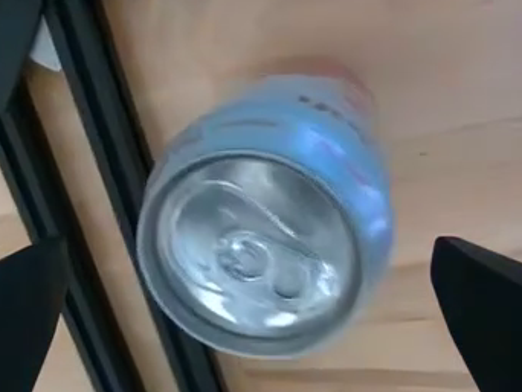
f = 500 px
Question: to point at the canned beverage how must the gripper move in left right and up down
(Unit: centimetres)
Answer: right 0.6 / up 0.3

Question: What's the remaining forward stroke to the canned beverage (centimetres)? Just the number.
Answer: 0.7

